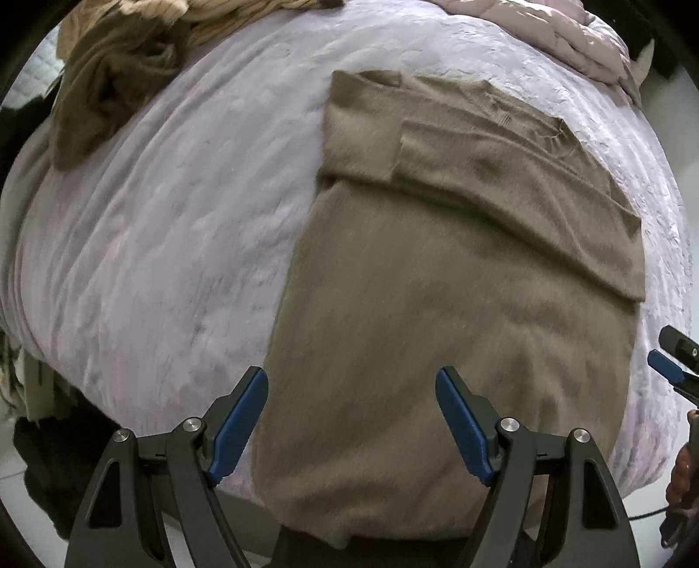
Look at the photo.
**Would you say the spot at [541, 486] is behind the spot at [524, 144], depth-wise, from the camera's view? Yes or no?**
No.

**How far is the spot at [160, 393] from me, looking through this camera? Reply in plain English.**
7.0 inches.

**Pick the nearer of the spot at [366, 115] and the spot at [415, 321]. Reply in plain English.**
Pretty sure it's the spot at [415, 321].

